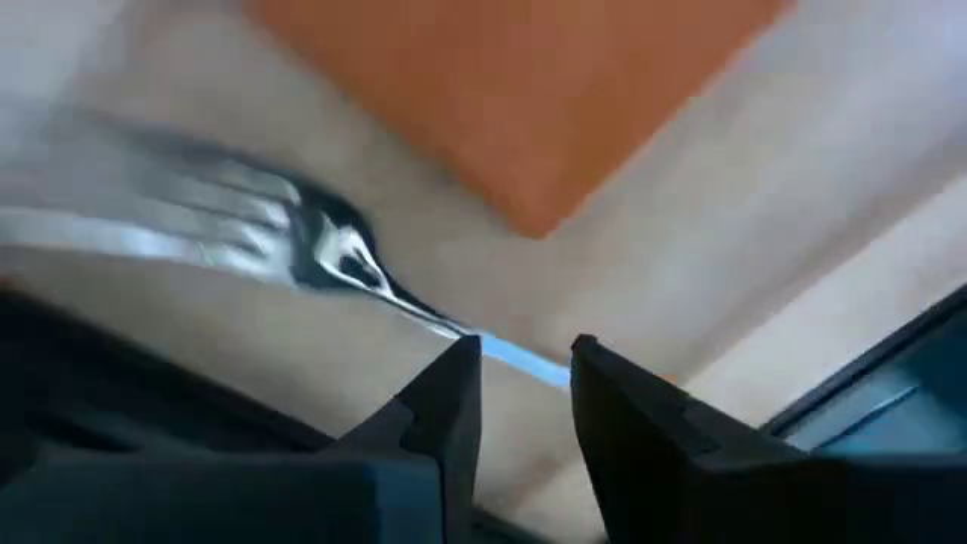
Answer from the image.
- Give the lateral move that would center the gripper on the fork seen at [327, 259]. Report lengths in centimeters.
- For the fingers to line up with the fork seen at [327, 259], the hand should shift 4.9cm left.
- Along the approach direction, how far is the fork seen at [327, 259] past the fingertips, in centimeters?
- The forward distance from the fingertips along the gripper's pointing direction to the fork seen at [327, 259] is 1.5cm.
